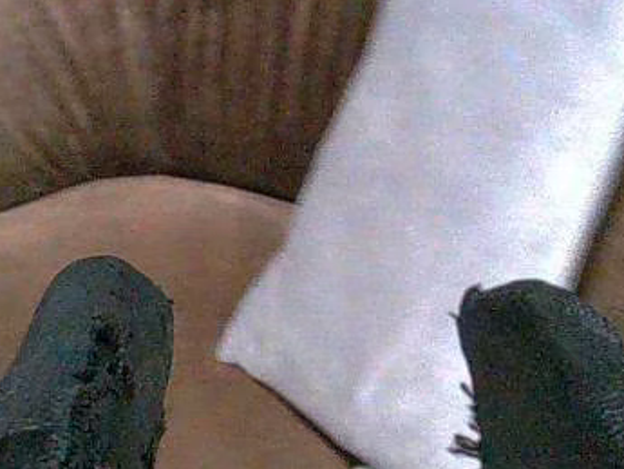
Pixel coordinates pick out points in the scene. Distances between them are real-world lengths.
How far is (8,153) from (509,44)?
0.535 meters

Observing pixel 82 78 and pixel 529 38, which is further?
pixel 82 78

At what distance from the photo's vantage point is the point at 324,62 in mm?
752

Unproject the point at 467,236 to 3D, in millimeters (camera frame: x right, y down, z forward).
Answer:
(97, 1, 475)

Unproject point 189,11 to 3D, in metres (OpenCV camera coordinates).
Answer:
(-0.132, -0.235, 0.776)

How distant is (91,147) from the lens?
2.713 feet

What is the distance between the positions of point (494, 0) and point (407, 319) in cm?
22.3

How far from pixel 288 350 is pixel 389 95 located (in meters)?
0.200

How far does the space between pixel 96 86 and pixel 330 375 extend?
460mm

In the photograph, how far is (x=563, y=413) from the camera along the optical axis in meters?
0.075

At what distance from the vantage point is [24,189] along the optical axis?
801 millimetres

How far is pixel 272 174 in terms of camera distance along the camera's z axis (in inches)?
32.61

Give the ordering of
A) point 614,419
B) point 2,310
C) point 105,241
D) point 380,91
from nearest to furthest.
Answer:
point 614,419, point 380,91, point 2,310, point 105,241

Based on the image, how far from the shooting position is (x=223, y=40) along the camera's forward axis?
0.777 meters

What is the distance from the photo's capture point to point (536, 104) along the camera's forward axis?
478 mm

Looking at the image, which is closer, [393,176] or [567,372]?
[567,372]

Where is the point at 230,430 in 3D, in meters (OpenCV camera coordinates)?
(-0.063, 0.150, 0.561)

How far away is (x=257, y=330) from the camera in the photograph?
1.884 ft

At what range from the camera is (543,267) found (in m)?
0.473

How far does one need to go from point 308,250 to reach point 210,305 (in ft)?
0.513

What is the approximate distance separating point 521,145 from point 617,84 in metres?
0.070

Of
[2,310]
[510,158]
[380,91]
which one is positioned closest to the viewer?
[510,158]

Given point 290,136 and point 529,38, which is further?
point 290,136
